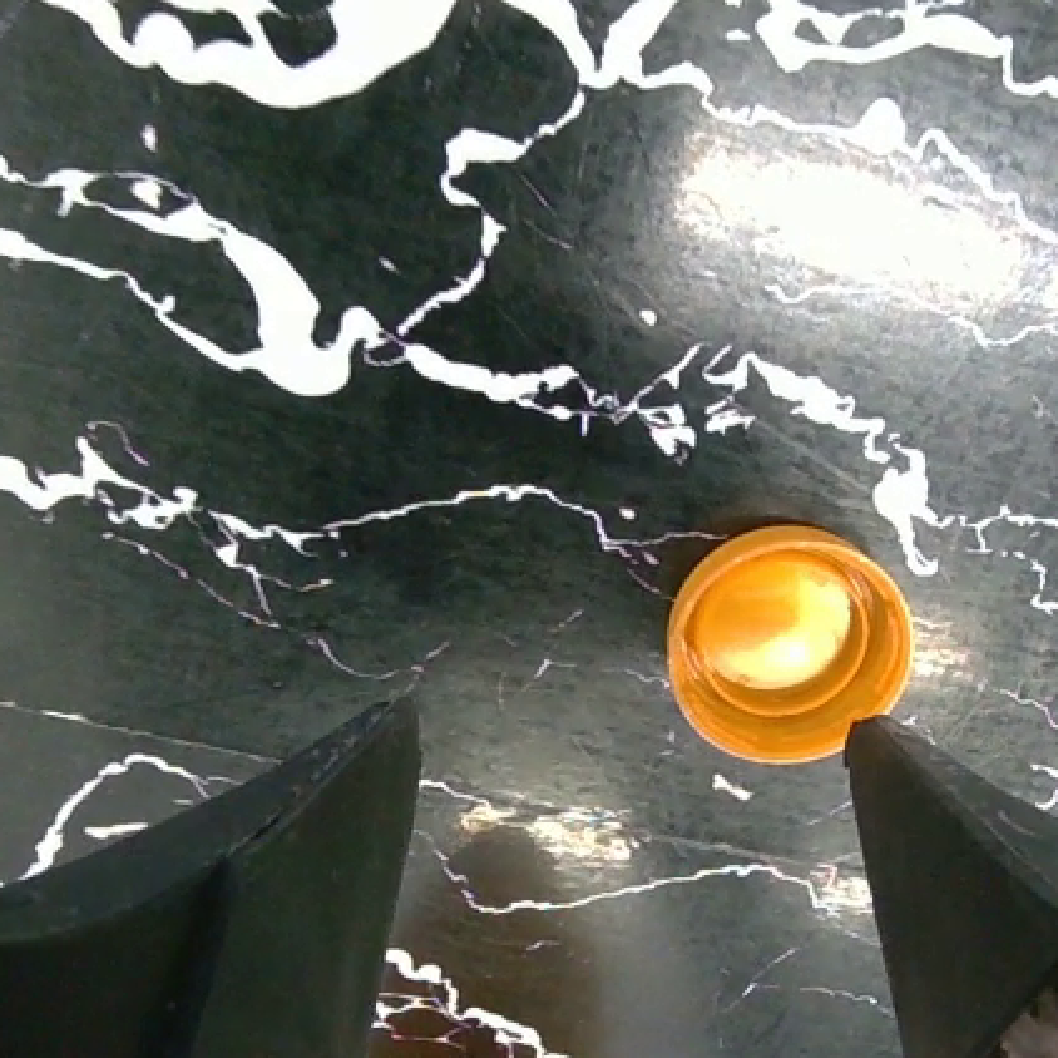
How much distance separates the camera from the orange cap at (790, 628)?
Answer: 17.2cm from the camera.
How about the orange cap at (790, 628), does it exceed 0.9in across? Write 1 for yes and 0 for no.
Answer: 1
